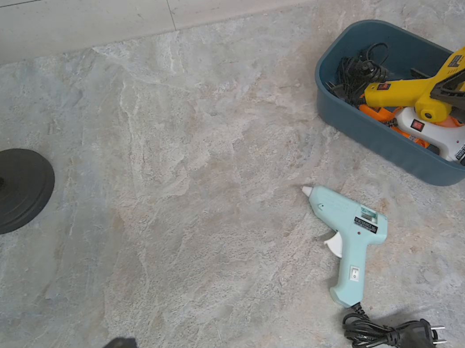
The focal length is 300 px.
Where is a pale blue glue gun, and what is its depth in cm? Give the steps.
Pixel: (358, 224)
Edges: (327, 246), (386, 230)
Apparent size = √((386 − 327)² + (246 − 230)²) = 61 px
Physical size ≈ 7.0 cm
Depth = focal length × physical size ÷ apparent size = 300 × 7.0 ÷ 61 = 34.4 cm
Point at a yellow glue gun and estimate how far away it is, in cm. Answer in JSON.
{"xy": [405, 93], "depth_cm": 37.6}
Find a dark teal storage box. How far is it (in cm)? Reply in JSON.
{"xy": [417, 54], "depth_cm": 44.2}
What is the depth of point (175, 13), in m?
0.515
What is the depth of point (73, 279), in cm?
34.4
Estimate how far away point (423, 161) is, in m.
0.363
